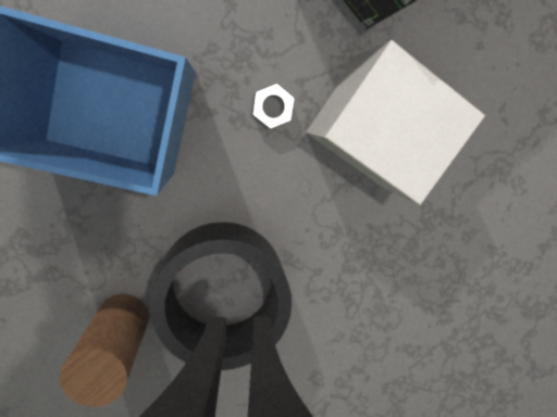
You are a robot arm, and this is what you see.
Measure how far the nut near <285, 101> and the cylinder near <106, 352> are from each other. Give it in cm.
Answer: 19.7
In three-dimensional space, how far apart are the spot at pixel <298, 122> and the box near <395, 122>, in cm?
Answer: 8.1
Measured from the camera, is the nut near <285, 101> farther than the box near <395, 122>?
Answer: Yes
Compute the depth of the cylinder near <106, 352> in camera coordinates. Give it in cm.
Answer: 25.9
